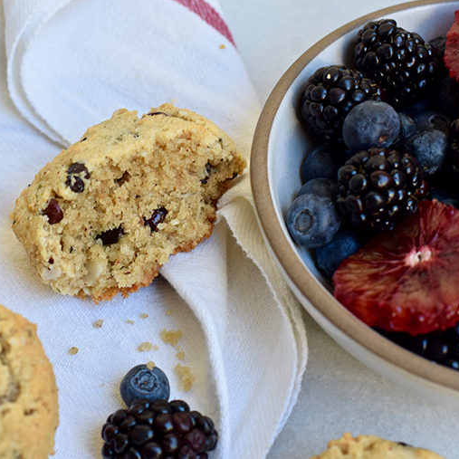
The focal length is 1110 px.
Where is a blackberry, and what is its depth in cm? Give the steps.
Position in the image: (157, 432)
Edge pixels: (101, 432), (215, 431)
Apparent size = √((215 − 101)² + (432 − 431)²) = 114 px
True size ≈ 2.8 cm
Depth = focal length × true size / apparent size = 1110 × 2.8 / 114 = 27.3 cm
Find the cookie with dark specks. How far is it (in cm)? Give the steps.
Position in the image: (124, 200)
Edge pixels: (33, 263), (224, 133)
Apparent size = √((224 − 33)² + (263 − 133)²) = 231 px
True size ≈ 6.3 cm
Depth = focal length × true size / apparent size = 1110 × 6.3 / 231 = 30.3 cm
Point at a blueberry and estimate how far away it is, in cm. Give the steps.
Position in the image: (370, 126)
Edge pixels: (342, 136), (398, 117)
Apparent size = √((398 − 342)² + (136 − 117)²) = 59 px
True size ≈ 1.5 cm
Depth = focal length × true size / apparent size = 1110 × 1.5 / 59 = 28.2 cm
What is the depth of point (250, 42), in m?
0.386
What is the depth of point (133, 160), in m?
0.301
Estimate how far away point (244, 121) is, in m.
0.335
